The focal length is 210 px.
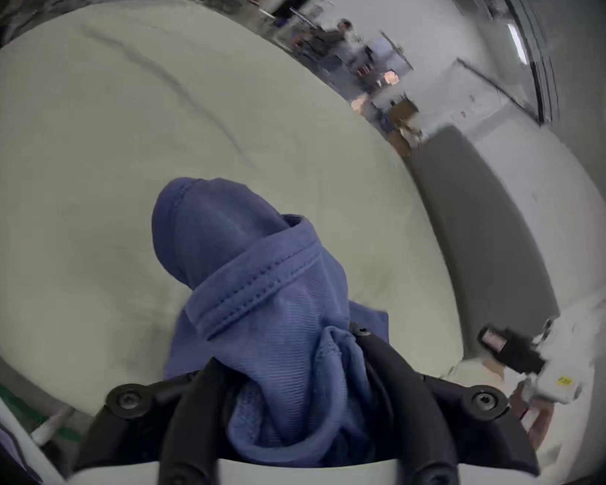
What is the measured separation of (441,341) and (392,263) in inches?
14.22

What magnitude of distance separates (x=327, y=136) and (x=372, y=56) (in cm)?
702.1

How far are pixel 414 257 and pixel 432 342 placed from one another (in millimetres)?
304

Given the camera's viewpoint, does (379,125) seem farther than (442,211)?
Yes

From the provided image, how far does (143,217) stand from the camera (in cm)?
20.0

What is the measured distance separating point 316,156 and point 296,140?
6.8 centimetres

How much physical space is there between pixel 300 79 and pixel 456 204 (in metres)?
1.044

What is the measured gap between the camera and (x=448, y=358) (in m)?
0.562

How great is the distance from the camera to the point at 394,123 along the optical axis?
4.098 metres

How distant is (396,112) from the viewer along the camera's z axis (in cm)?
441.5

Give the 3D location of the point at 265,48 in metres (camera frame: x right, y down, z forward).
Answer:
(-0.201, -1.005, 0.774)

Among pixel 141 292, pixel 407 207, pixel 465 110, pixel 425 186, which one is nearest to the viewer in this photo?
pixel 141 292

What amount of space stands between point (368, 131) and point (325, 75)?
4.299 metres

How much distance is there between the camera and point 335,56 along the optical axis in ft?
13.412

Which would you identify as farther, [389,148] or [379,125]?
[379,125]

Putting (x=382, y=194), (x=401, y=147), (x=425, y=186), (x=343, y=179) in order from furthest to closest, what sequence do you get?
1. (x=401, y=147)
2. (x=425, y=186)
3. (x=382, y=194)
4. (x=343, y=179)

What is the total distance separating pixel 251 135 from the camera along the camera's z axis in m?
0.386

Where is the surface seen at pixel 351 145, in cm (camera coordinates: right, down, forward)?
(19.4, -38.4, 76.4)

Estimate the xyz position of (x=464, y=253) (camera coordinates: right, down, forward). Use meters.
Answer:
(0.801, 0.066, 0.849)

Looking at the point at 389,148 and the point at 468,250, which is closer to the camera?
the point at 468,250

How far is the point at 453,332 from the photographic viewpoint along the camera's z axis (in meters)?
0.675

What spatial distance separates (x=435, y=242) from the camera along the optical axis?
979 millimetres

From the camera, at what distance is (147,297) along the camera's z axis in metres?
0.176
